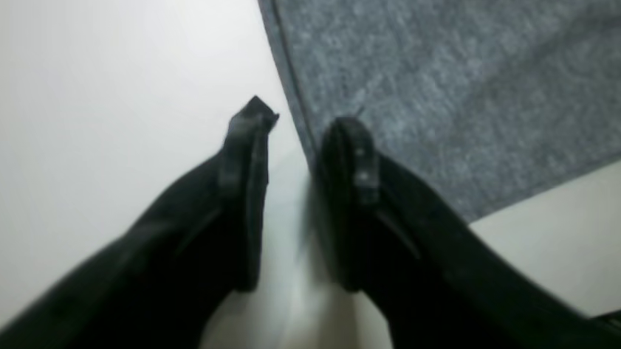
The vector from the surface at <289, 3> to the surface at <592, 7> has a length of 10.2 cm.
The surface at <289, 3> has a depth from the camera of 11.4 cm.
The z-distance from the camera to the surface at <256, 309> is 12.9 cm.
In camera coordinates, the surface at <416, 115> has a depth of 12.7 cm.
The camera is separated from the surface at <38, 44> by 10.3 cm.
The surface at <256, 309> lies at a distance from the surface at <582, 105> of about 13.2 cm.
The surface at <585, 286> is at a depth of 15.7 cm.
